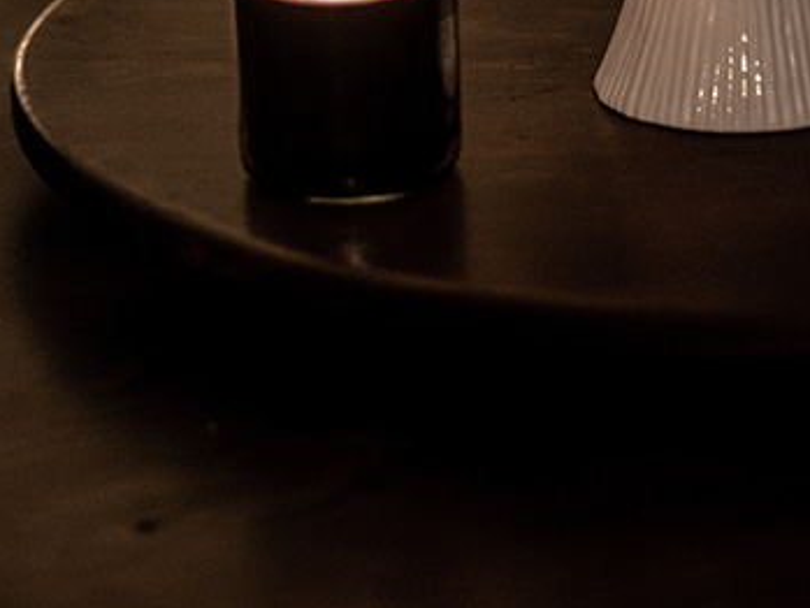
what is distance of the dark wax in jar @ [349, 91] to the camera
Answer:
58.0 in.
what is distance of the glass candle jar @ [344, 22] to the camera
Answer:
58.2 in.
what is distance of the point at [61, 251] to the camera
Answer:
61.1 in.
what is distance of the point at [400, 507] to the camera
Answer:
53.1 in.
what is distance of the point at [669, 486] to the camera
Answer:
53.7 in.
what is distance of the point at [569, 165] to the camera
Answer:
59.8 in.
